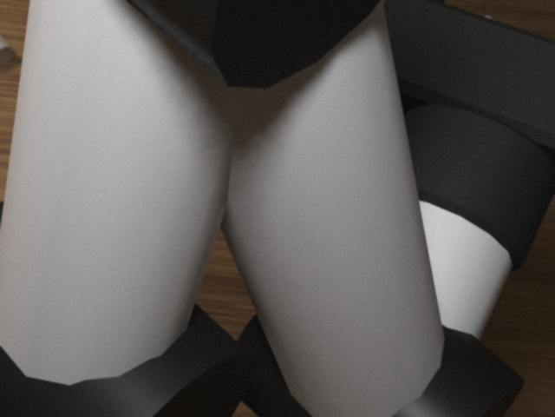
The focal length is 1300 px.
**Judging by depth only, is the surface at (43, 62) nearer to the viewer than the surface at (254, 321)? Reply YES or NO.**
YES

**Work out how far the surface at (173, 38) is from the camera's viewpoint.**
28.4 cm

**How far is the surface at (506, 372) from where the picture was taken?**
50.5 cm

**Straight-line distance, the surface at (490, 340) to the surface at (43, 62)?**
122.2 cm

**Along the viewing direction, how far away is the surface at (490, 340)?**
149.1 cm

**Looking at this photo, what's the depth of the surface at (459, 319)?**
51.3 cm

